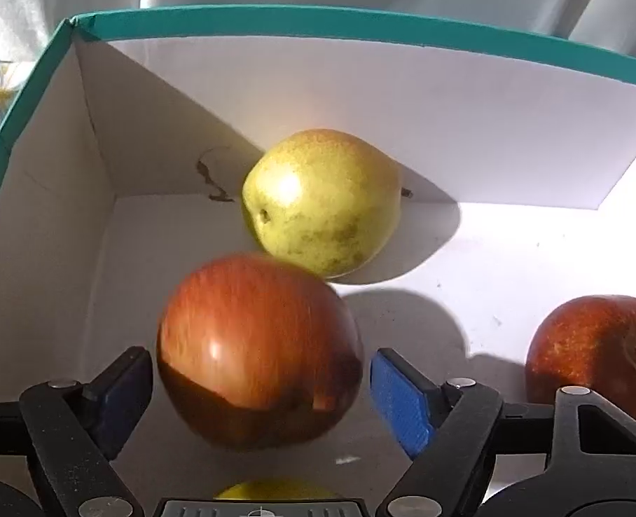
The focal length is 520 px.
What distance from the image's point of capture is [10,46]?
28.6 cm

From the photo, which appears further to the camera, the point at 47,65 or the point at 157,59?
the point at 157,59

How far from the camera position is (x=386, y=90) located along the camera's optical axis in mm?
207

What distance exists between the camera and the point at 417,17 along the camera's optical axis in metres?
0.180

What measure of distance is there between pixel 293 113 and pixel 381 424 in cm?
13.4

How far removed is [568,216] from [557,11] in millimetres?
194

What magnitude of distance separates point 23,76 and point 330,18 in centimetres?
23.3

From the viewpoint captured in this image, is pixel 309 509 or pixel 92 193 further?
pixel 92 193

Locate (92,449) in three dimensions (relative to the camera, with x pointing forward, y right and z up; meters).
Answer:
(0.073, -0.035, -0.031)

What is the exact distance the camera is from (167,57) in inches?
7.24

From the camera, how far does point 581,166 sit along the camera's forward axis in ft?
0.825

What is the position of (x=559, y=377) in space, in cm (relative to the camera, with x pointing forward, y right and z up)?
(18.6, 9.5, -4.7)

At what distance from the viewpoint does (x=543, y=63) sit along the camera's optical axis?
0.196 metres

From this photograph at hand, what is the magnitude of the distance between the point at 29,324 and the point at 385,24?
165 mm

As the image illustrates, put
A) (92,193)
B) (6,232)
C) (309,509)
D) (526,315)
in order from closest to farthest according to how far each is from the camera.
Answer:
(309,509) < (6,232) < (92,193) < (526,315)

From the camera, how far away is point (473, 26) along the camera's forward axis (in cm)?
18.4

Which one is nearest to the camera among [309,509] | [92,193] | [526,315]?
[309,509]

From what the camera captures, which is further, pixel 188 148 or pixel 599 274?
pixel 599 274

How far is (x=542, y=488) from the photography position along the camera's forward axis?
0.067 metres

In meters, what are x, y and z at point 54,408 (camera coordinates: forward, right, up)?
(0.084, -0.047, -0.028)

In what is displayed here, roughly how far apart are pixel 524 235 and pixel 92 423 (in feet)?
0.788

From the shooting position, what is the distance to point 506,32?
18.6 centimetres

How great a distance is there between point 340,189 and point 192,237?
8.3 cm
